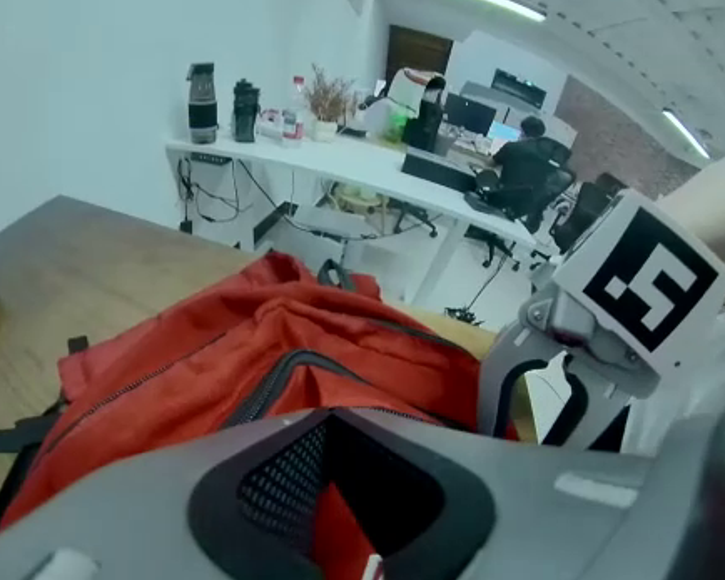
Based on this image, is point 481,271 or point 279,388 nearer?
point 279,388

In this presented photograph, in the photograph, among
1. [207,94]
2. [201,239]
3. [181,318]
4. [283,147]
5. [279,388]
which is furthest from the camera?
[283,147]

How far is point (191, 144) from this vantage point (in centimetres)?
59.5

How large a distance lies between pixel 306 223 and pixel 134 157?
1.083m

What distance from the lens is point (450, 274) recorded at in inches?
80.79

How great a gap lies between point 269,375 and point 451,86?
6.171m

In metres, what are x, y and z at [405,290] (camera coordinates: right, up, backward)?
(0.300, 0.000, -1.781)

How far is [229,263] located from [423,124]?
5.947ft

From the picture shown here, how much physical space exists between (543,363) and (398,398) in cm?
12.0

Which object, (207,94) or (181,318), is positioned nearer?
(181,318)

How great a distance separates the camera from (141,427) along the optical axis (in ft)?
0.286

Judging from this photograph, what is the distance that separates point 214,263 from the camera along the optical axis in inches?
12.24

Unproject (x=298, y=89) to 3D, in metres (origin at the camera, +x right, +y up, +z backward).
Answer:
(-0.171, 0.604, -0.620)

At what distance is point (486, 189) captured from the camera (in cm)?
75.9

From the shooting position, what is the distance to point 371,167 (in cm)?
76.6

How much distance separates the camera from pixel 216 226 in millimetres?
930

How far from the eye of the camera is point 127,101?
15.46 inches

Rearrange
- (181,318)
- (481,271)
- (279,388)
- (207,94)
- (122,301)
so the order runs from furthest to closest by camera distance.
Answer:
(481,271)
(207,94)
(122,301)
(181,318)
(279,388)

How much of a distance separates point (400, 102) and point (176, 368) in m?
1.957

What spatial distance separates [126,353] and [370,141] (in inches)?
68.02

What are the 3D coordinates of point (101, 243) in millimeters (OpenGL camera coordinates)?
(-404, 76, -266)

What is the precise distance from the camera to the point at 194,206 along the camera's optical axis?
784 mm
